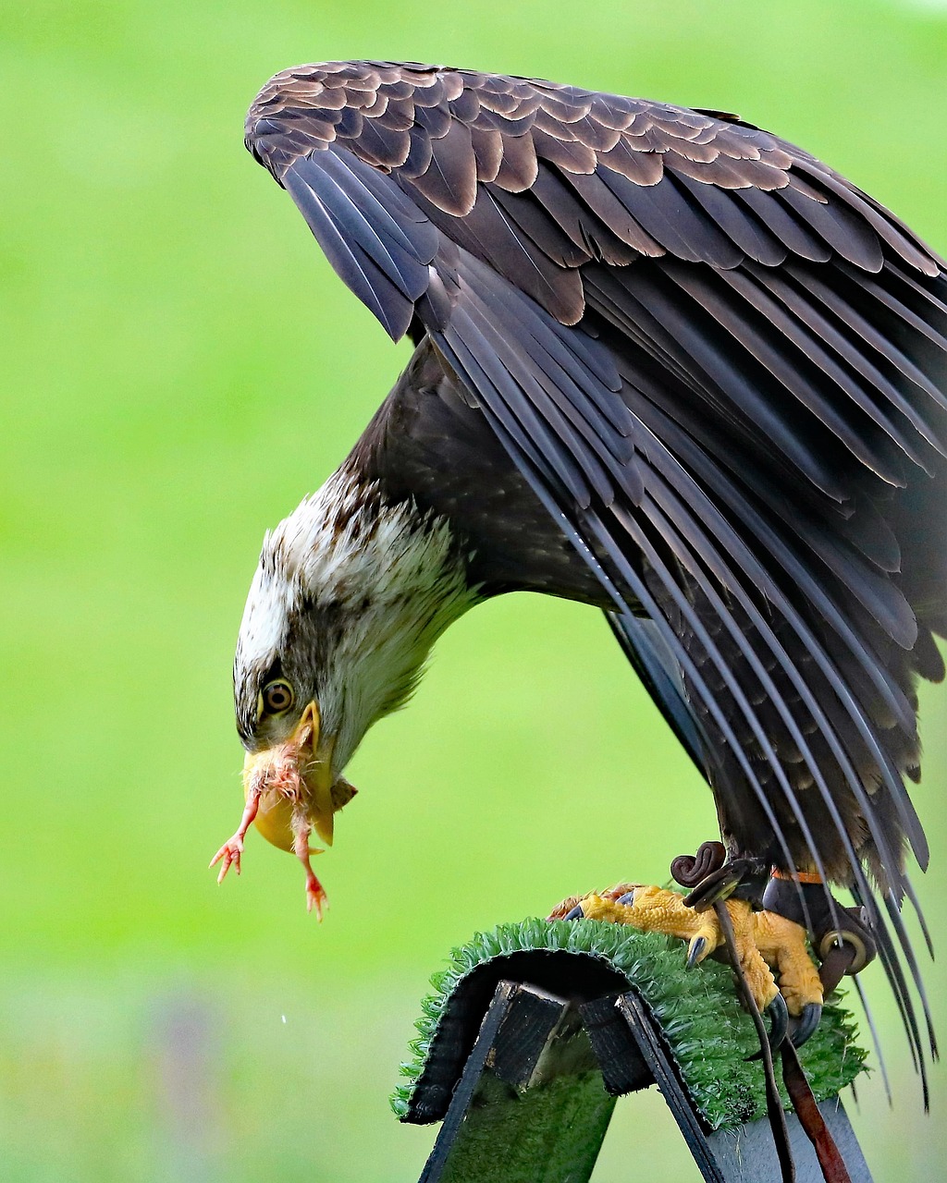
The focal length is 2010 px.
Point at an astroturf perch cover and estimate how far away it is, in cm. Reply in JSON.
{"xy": [672, 1008], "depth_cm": 90.1}
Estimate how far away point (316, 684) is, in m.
1.114
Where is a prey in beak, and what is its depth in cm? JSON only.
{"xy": [291, 801], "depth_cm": 110.8}
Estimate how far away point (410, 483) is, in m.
1.083
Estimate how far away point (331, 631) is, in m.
1.109
